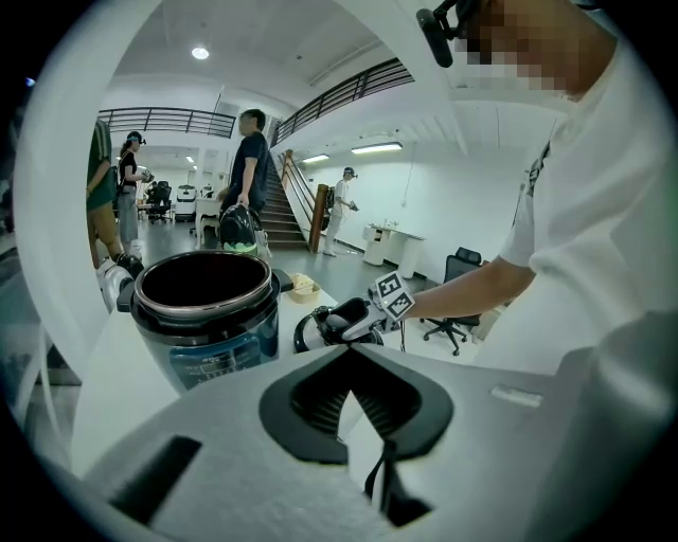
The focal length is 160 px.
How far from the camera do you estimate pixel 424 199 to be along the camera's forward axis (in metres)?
2.669

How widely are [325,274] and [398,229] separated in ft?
6.085

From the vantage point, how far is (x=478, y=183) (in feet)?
6.494

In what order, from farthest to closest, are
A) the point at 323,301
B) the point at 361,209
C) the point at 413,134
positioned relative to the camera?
the point at 361,209, the point at 413,134, the point at 323,301

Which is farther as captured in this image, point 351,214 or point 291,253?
point 351,214

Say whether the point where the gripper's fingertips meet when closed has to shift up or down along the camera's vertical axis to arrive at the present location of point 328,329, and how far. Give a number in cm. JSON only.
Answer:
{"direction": "down", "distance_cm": 9.5}

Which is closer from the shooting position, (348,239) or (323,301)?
(323,301)

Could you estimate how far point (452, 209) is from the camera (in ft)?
7.714

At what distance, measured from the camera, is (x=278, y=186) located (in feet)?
12.454

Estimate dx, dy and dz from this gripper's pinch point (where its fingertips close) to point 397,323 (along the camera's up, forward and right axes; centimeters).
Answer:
(-8.6, 27.4, 13.2)

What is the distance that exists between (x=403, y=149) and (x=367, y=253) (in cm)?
233.4

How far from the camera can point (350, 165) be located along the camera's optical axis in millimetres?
3679

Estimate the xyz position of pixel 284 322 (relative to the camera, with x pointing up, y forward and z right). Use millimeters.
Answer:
(-167, 466, -182)

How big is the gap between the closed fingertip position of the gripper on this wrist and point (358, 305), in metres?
0.307

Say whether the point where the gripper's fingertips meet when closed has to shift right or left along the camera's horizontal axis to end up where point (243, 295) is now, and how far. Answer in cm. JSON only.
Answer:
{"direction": "left", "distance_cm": 13.9}

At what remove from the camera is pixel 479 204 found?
6.689 ft

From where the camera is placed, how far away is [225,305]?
0.538 ft

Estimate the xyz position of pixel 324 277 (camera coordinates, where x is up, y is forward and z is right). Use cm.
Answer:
(-11.9, 209.4, -24.1)

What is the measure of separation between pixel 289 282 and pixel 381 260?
3002 millimetres

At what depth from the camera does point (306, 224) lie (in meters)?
3.426

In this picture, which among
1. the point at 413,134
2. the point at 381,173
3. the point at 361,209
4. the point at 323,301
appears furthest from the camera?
the point at 361,209

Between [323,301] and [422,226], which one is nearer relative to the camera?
[323,301]

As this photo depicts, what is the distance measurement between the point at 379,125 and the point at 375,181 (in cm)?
119.2

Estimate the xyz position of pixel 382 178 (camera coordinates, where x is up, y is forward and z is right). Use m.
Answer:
(1.979, 3.162, 0.871)

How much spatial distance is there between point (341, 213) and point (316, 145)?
8.233 feet

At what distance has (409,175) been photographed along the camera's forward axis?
9.097ft

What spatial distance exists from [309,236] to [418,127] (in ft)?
9.235
